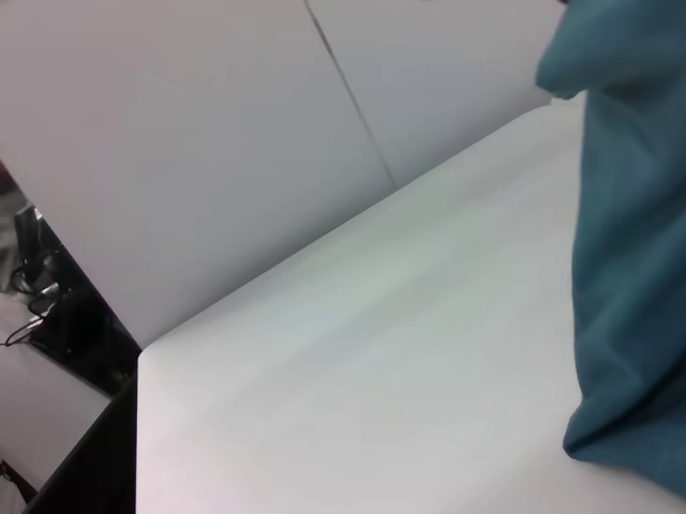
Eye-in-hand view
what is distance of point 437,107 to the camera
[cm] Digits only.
91.2

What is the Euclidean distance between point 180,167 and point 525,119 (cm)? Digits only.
45.6

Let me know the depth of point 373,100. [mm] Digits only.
887

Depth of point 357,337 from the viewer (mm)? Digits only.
556

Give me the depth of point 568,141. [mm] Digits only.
714

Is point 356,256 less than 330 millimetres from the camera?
no

